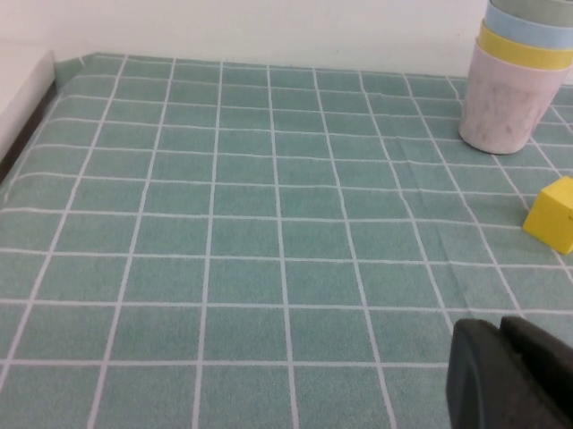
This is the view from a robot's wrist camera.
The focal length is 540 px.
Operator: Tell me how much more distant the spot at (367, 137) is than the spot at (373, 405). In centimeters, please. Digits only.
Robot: 22.3
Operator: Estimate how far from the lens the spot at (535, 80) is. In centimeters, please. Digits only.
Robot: 44.1
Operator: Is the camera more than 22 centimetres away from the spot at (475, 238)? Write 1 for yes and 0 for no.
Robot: 1
